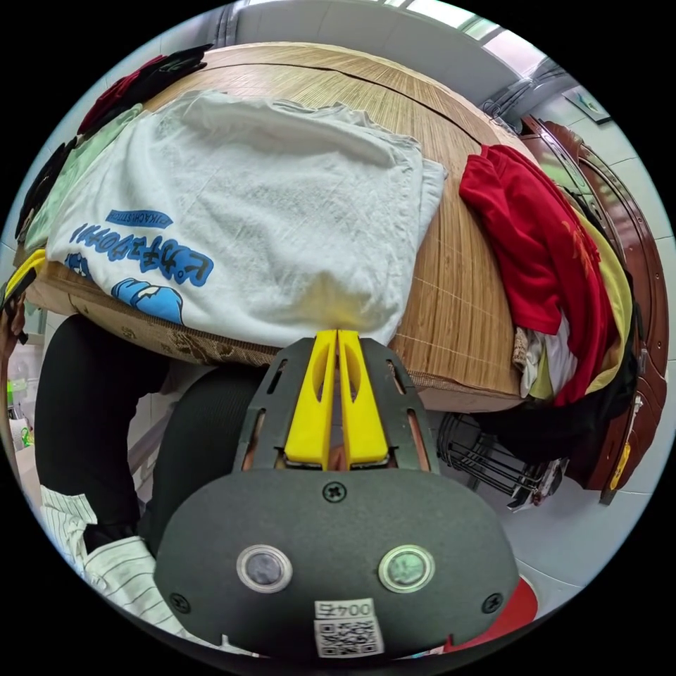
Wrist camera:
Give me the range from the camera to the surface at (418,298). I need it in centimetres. 24.4 cm from the camera.
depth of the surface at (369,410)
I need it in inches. 2.9 in or so.
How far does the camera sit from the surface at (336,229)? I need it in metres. I'd estimate 0.203 m.
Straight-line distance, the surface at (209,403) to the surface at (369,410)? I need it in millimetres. Approximately 179 mm.
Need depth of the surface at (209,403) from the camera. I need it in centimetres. Approximately 17.5 cm.
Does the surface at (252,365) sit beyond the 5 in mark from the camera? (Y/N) Y
